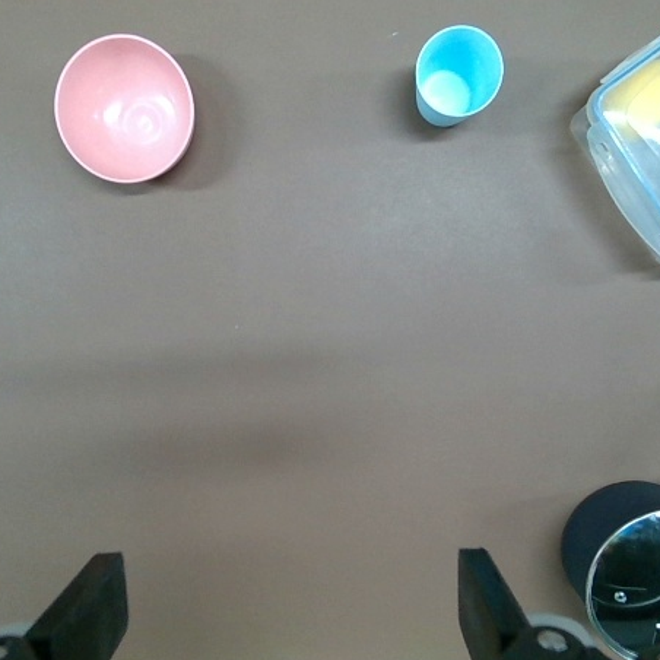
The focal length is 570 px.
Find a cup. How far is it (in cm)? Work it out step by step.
Location: (460, 63)
Edges: (416, 75), (503, 75)
Apparent size = 503 - 416 = 87 px
Real size: about 8.1 cm
Distance from the camera = focal length * real size / apparent size = 570 * 8.1 / 87 = 53.1 cm
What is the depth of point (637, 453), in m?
0.618
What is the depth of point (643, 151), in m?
0.520
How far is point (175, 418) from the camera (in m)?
0.630
